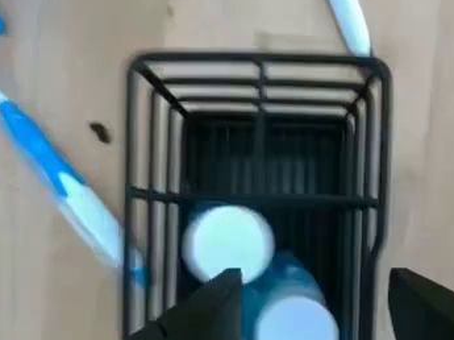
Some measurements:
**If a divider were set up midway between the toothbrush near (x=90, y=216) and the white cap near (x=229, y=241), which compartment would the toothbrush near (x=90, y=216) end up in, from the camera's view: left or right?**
left

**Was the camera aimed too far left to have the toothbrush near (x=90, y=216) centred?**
no

